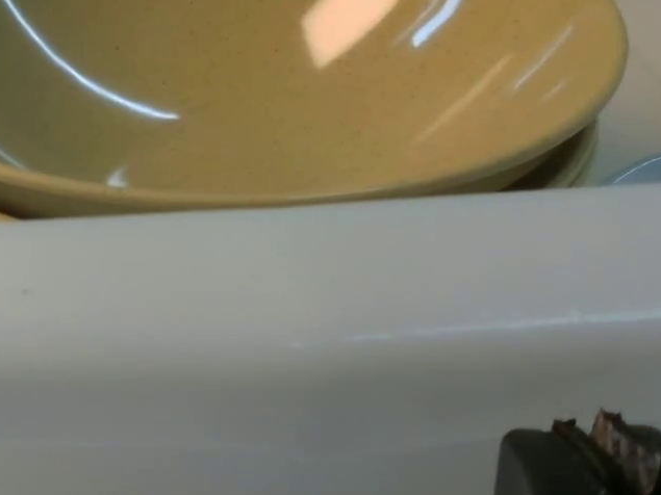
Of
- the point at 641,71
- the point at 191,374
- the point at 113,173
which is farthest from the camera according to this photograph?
the point at 641,71

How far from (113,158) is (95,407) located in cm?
21.9

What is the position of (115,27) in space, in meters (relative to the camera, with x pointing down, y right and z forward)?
(-0.079, -0.077, 0.334)

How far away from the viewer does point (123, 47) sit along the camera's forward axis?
1.099ft

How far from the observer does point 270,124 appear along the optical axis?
1.105 feet

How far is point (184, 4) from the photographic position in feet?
1.126

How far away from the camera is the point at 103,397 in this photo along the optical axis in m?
0.111

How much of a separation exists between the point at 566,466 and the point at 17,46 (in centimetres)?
25.9

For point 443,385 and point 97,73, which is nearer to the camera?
point 443,385

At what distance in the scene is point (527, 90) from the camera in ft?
0.915

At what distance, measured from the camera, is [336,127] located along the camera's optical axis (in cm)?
33.0

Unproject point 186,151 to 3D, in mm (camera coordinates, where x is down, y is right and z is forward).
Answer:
(-34, -51, 329)

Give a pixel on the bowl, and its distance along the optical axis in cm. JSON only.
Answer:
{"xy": [210, 41], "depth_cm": 34.5}

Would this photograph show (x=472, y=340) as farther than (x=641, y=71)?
No

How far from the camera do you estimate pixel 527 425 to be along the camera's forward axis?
0.416 feet

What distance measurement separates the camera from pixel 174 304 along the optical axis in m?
0.114

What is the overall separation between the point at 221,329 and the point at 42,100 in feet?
0.735
